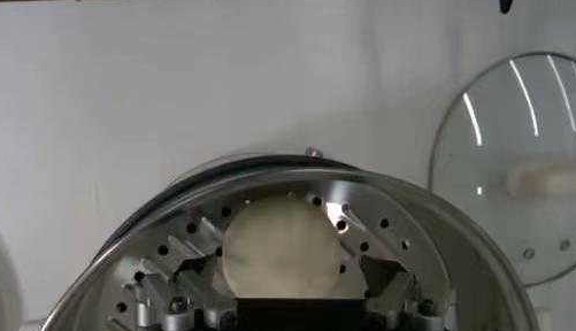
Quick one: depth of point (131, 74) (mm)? Roughly 358 mm.
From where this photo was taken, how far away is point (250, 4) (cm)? Roughly 37.9 cm.
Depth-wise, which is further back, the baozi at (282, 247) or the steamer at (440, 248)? The steamer.
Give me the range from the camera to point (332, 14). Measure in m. Roughly 0.400 m.
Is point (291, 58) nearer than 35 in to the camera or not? Yes.
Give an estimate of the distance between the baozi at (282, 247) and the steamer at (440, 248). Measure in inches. Roughly 5.0 in.
